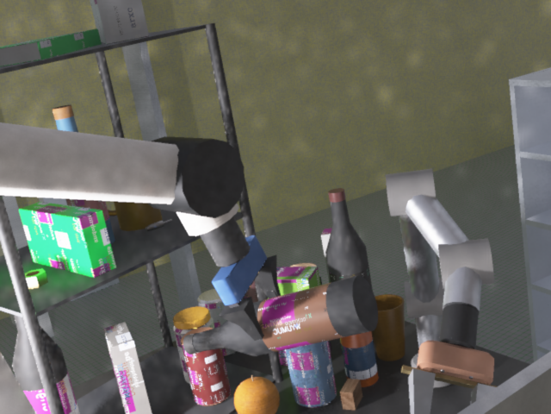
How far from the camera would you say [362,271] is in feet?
4.552

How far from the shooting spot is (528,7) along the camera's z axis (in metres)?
5.398

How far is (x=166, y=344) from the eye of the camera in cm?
156.0

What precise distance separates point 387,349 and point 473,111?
4.238m

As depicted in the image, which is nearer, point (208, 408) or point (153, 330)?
point (208, 408)

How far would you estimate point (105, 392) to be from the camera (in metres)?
1.424

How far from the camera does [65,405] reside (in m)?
1.172

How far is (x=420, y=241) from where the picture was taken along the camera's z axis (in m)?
1.109

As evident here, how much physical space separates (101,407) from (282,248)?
2915 mm

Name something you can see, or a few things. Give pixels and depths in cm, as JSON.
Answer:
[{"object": "book", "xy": [47, 47], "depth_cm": 100.7}, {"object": "nut", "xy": [36, 279], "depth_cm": 109.0}]

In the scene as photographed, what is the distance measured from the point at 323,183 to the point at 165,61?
1.285 meters

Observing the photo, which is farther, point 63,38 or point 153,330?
point 153,330

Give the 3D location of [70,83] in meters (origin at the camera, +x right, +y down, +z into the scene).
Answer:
(-1.073, -0.645, 3.948)

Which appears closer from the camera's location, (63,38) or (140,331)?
(63,38)

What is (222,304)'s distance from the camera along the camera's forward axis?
1457 mm

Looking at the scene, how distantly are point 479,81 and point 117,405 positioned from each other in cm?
445.8

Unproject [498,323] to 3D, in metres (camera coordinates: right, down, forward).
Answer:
(0.878, 0.457, 2.982)

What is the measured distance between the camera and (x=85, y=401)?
1.402 m
